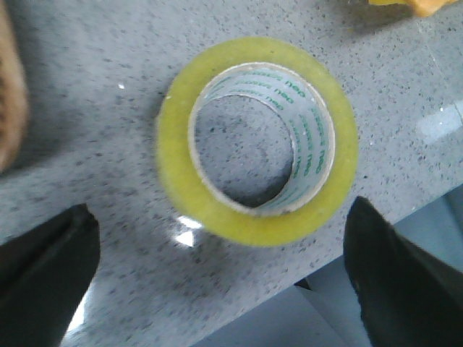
the tape @ [268, 70] real width	4 inches
viewer distance to the tape @ [268, 70]	8 inches
